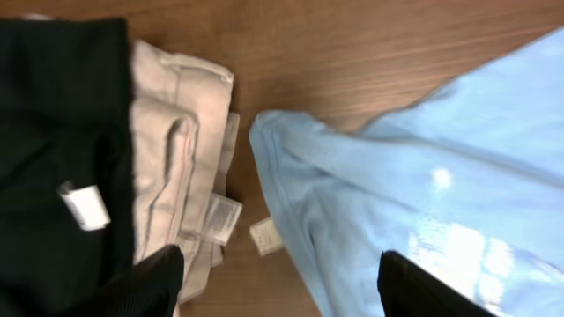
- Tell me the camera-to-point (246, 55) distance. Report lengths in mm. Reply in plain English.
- Looks like 251 mm.
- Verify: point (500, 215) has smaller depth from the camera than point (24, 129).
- No
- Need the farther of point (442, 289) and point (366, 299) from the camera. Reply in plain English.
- Point (366, 299) is farther.
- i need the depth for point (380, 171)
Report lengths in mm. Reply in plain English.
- The camera is 231 mm from point (380, 171).
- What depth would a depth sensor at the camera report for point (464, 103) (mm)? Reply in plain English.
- Point (464, 103) sits about 224 mm away.
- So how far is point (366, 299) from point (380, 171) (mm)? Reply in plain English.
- Close to 115 mm.
